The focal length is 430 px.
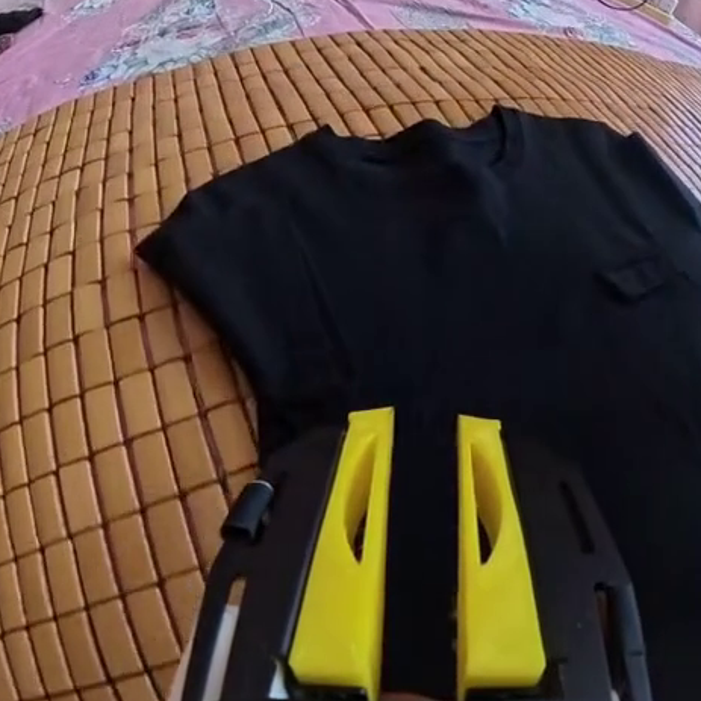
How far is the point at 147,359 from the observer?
248mm

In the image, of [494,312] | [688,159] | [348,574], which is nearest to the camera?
[348,574]

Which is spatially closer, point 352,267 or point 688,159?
point 352,267

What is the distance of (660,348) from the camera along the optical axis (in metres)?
0.252

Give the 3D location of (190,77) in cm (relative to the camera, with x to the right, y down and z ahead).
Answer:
(-18.9, -30.5, 41.7)

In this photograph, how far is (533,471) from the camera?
9.0 centimetres

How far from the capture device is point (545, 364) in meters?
0.246

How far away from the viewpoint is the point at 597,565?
64 mm

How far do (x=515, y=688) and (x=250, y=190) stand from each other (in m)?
0.327

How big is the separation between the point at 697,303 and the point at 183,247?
39.2cm

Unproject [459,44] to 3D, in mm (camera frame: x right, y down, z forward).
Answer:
(120, -400, 465)

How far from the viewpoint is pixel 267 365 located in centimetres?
24.4

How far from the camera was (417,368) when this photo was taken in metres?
0.244

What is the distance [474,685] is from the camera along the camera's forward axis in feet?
0.166

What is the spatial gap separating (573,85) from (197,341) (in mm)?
522

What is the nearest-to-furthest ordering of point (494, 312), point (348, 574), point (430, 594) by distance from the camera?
point (348, 574) → point (430, 594) → point (494, 312)

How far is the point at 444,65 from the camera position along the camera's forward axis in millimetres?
428

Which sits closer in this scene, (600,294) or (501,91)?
(600,294)

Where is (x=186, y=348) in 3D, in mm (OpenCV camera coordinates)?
(-99, -3, 252)

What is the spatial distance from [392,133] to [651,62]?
23.70 inches

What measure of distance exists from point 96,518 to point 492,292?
27.5cm

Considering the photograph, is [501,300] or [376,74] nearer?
[501,300]

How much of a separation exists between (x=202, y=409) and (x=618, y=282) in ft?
0.973
